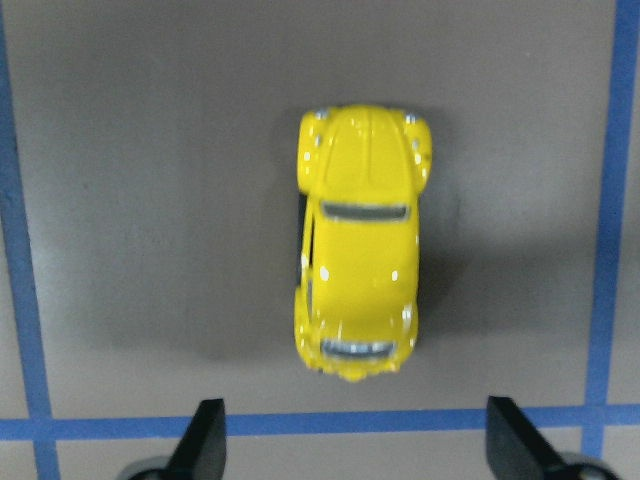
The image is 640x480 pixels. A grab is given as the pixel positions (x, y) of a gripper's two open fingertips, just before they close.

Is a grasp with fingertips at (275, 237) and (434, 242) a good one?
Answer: Yes

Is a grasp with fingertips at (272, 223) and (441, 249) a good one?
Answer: Yes

